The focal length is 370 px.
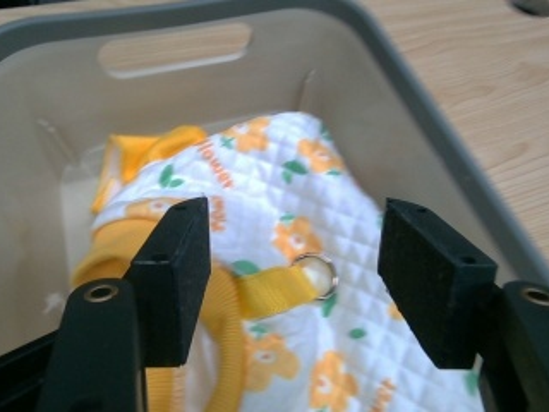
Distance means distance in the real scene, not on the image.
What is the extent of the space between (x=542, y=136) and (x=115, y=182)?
0.31m

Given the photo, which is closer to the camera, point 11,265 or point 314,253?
point 11,265

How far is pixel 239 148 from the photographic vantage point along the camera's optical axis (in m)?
0.20

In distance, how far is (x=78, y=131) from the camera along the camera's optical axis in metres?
0.21

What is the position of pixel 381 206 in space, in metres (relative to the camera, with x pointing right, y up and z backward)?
(0.058, 0.000, -0.206)

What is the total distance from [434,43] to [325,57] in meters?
0.16

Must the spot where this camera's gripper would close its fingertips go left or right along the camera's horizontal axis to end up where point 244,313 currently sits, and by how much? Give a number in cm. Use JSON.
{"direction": "left", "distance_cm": 1.8}

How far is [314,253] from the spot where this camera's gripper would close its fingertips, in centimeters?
8.6

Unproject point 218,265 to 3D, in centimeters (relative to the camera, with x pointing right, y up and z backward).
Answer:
(-2.3, -2.5, -15.4)

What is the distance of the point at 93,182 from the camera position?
0.726 feet

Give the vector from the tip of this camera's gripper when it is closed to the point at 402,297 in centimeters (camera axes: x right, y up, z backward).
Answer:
(2.6, -1.5, 2.1)

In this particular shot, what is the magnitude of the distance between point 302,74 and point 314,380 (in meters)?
0.18

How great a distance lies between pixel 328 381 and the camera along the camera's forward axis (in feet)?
0.56

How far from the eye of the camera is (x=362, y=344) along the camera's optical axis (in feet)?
0.56

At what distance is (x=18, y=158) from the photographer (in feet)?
0.57

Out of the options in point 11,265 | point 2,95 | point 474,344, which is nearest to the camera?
point 474,344

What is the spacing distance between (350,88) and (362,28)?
3.2 cm

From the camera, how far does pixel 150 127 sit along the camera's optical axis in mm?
232

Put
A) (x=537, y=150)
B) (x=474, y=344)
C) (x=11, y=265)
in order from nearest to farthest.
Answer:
(x=474, y=344) < (x=11, y=265) < (x=537, y=150)

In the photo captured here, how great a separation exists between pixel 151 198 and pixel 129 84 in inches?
2.92

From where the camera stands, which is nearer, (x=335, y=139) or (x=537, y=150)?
(x=335, y=139)

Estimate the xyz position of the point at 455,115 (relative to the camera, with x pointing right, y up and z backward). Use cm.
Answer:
(13.9, 6.9, -29.0)

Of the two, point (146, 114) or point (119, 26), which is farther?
point (146, 114)

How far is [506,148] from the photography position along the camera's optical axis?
279 millimetres

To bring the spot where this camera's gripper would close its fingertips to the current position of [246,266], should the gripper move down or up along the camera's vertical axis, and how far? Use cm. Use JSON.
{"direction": "down", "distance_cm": 1.9}

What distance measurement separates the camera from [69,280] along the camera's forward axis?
0.631ft

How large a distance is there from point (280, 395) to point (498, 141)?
0.810 ft
